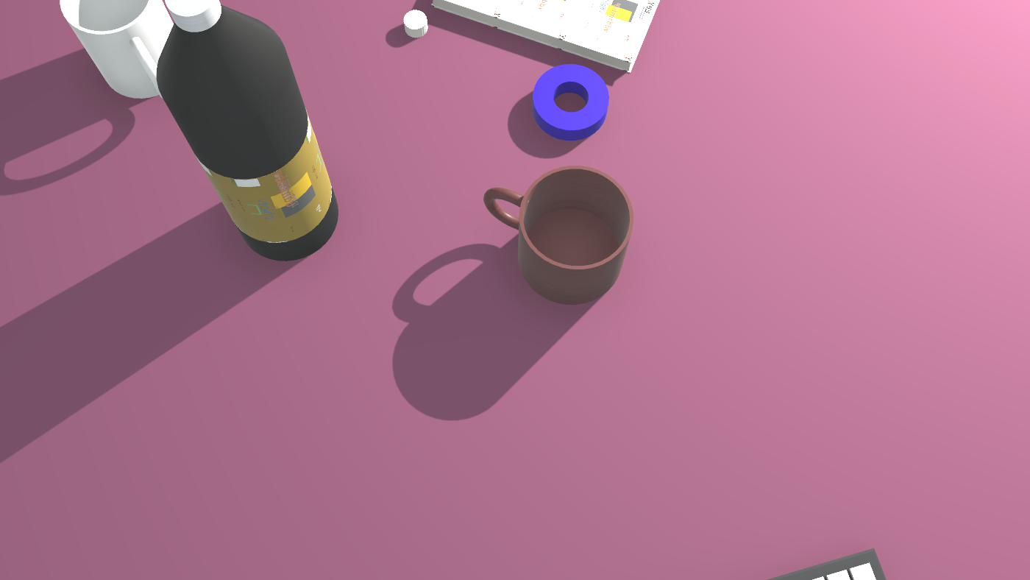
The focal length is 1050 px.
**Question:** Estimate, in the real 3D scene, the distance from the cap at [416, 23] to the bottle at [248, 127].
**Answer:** 0.32 meters

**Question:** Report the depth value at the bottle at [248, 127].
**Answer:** 0.70 meters

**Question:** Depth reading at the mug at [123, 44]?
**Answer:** 0.88 meters

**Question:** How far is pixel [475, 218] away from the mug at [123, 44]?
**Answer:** 0.33 meters

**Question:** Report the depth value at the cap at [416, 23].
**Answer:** 0.98 meters

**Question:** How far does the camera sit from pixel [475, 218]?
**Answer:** 0.92 meters

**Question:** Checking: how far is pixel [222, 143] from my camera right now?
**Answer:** 0.71 meters

